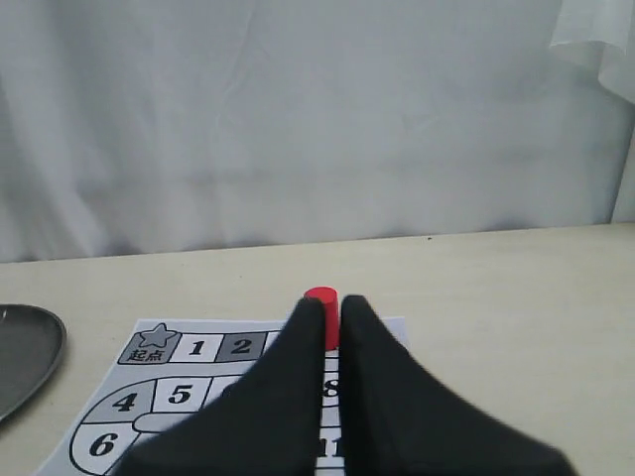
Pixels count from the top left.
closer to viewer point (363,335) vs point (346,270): point (363,335)
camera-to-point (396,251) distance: 68.2 centimeters
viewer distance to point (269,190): 70.2 centimeters
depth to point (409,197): 70.5 centimeters
